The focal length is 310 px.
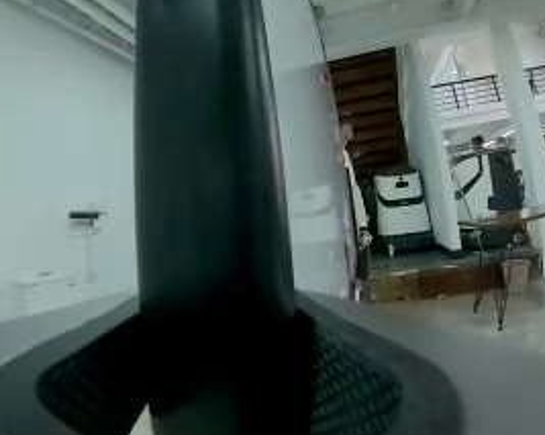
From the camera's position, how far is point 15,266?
4.540 ft

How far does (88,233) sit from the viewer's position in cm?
191.2

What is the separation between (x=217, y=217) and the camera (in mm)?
88

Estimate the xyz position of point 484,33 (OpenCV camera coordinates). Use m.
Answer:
(2.246, -1.706, 2.499)

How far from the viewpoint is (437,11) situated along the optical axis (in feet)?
8.214

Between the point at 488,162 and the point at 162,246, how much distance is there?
11.936ft

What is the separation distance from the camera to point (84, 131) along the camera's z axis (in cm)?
186.3

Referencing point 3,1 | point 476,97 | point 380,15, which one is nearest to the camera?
point 3,1

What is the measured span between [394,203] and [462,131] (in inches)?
141.85

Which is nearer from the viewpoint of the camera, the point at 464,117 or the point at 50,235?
the point at 50,235

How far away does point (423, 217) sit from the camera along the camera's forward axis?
351.5cm

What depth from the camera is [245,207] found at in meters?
0.087

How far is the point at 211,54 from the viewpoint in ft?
0.273

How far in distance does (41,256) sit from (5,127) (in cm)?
79.8

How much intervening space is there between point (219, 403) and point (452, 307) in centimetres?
283.6

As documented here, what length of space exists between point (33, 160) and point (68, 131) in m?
0.353

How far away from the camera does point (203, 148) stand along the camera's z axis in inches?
3.40

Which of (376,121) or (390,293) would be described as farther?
(376,121)

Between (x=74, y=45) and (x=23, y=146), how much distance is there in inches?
35.75

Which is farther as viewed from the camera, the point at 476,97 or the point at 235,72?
the point at 476,97

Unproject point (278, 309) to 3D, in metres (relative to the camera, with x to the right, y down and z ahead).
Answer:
(0.002, 0.027, 0.092)

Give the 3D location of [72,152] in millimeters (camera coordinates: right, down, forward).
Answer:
(-1348, -395, 1767)

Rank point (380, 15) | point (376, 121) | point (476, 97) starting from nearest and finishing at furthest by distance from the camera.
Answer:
point (380, 15)
point (376, 121)
point (476, 97)
